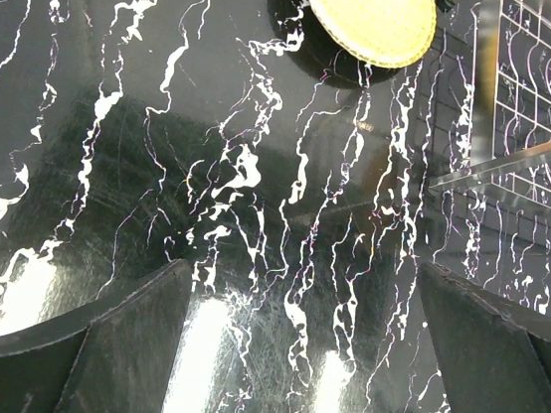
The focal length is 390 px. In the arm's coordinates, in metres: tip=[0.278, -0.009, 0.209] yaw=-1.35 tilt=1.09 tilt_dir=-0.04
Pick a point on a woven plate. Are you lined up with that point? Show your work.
Woven plate: pixel (381, 17)
Going straight down, the gripper lands at: (201, 275)
Offset right in the image: about 0.174 m
Offset up in the image: about 0.288 m
Image right, in the arm's axes = (cos(yaw), sin(yaw)) = (cos(-1.35), sin(-1.35)) = (0.219, -0.976)
Image up, in the arm's axes = (-sin(yaw), cos(yaw)) = (0.976, 0.219)
Move = offset right * image right + offset up * image up = 0.174 * (0.219, -0.976) + 0.288 * (0.976, 0.219) = (0.319, -0.107) m
New position = tip + move = (0.278, -0.009) + (0.319, -0.107) = (0.597, -0.116) m
Distance to move = sqrt(0.319^2 + (-0.107)^2) = 0.336 m
Lined up (within 0.02 m)? 0.336 >= 0.02, so no
